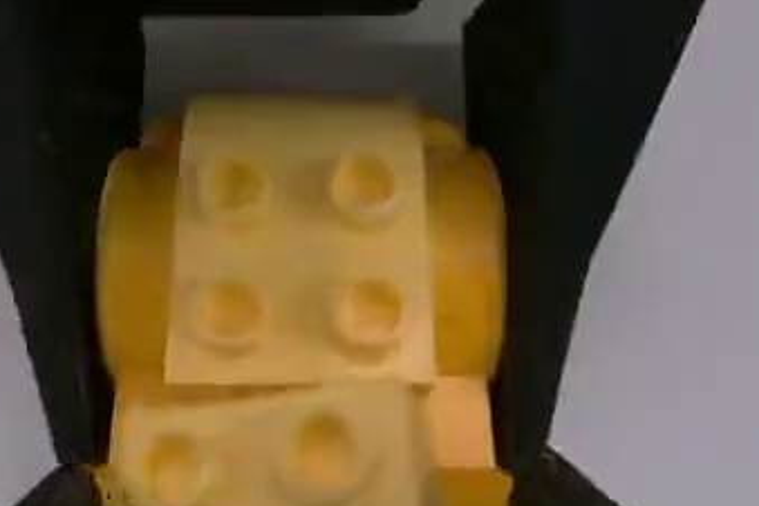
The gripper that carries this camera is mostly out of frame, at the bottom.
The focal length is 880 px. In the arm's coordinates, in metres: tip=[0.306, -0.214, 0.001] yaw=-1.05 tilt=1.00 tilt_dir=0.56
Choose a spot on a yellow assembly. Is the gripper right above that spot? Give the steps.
Yellow assembly: pixel (278, 502)
Going straight down, the gripper lands at: (310, 502)
Gap right in the picture ~ -0.003 m
Gap up in the picture ~ -0.001 m
Picture right, in the arm's axes = (cos(yaw), sin(yaw)) = (cos(-1.05), sin(-1.05)) = (0.498, -0.867)
Picture up, in the arm's axes = (-sin(yaw), cos(yaw)) = (0.867, 0.498)
Move = gap right * picture right + gap up * picture up = -0.003 * (0.498, -0.867) + (-0.001) * (0.867, 0.498) = (-0.002, 0.002) m
Target = tip + move = (0.306, -0.214) + (-0.002, 0.002) = (0.304, -0.212) m
Length of the move = sqrt((-0.002)**2 + 0.002**2) = 0.003 m
Lined up (within 0.02 m)? 0.003 < 0.02, so yes
